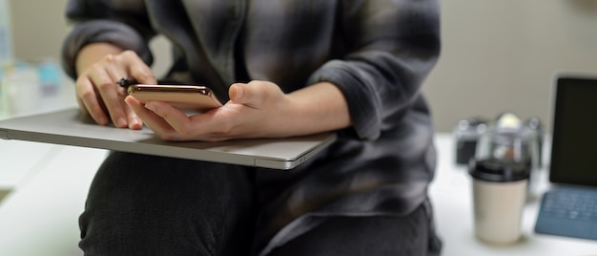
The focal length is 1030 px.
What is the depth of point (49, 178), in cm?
145.5
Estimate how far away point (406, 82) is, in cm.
133.8
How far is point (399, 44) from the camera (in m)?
1.333
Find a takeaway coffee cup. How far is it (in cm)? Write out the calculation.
Pixel: (498, 199)
Endpoints: (498, 243), (499, 160)
Span in the image = √((499 - 498)² + (243 - 160)²) = 83 px
True span ≈ 12.3 cm
Depth = focal length × true span / span in the image = 1030 × 12.3 / 83 = 152.6 cm
